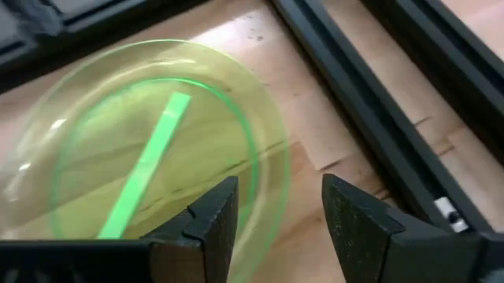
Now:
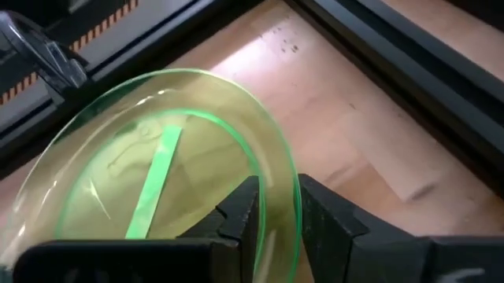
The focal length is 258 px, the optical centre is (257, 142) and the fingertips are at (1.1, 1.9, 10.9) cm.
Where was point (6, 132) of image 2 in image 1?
out of view
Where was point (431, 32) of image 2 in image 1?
[360, 51]
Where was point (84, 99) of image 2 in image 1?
[62, 47]
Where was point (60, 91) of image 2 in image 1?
[32, 36]
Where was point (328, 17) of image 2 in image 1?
[290, 20]
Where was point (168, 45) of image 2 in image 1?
[147, 12]
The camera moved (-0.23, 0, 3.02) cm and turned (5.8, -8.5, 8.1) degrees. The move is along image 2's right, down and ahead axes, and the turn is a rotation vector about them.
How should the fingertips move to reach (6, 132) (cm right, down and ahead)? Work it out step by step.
Same point in image 1: out of view, so can't triangulate
Estimated depth: about 16.4 cm
Right of the camera = (x - centre x) * depth / focal length = (6 - 257) * 16.4 / 258 = -16.0 cm
Down from the camera = (y - centre y) * depth / focal length = (132 - 142) * 16.4 / 258 = -0.6 cm
Offset = (right, down, depth) - fingertips = (-16.0, -0.6, 16.4) - (1.1, 1.9, 10.9) = (-17.1, -2.5, 5.5) cm
Between the fingers? no
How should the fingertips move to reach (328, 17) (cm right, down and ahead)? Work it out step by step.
Same point in image 1: (290, 20)
Lens distortion: small
With the camera's turn undone = (290, 20) rotated by (-5.8, 8.5, -8.1) degrees = (312, 42)
Shift in y = 42 - 17 = 25 px
Pixels from centre = 42 - 142 = -100 px
Depth = (focal length * move down - pixels from centre * move ahead) / shift = (258 * 0 - (-100) * 3.02) / 25 = (0 - (-302)) / 25 = 302 / 25 = 12.1 cm
Right of the camera = (x - centre x) * depth / focal length = (328 - 257) * 12.1 / 258 = 3.3 cm
Down from the camera = (y - centre y) * depth / focal length = (17 - 142) * 12.1 / 258 = -5.9 cm
Offset = (right, down, depth) - fingertips = (3.3, -5.9, 12.1) - (1.1, 1.9, 10.9) = (2.2, -7.8, 1.2) cm
Between the fingers? no
